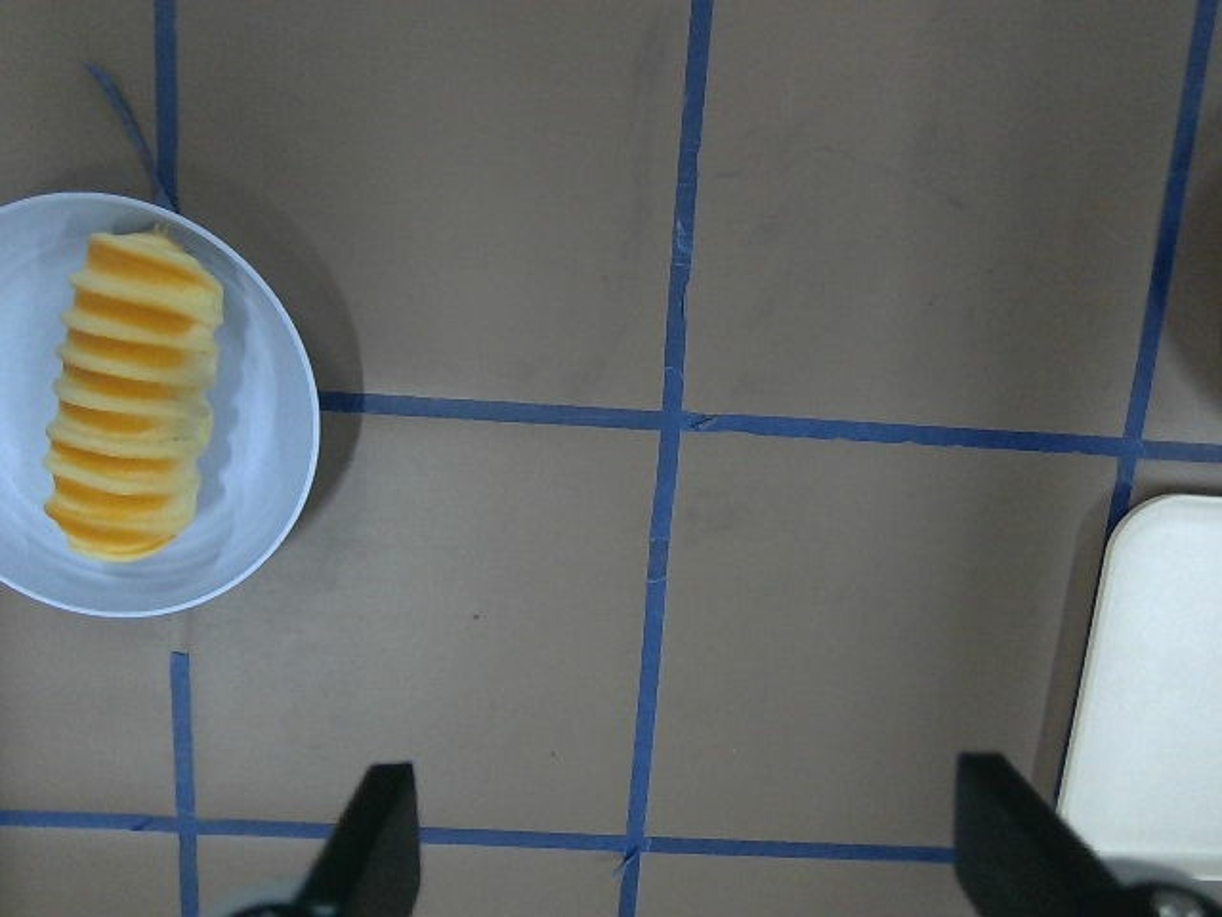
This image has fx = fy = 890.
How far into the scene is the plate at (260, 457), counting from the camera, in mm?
441 mm
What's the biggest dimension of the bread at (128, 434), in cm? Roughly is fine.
15 cm
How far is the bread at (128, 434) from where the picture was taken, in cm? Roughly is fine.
40 cm
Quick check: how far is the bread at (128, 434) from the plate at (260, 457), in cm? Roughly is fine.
6 cm
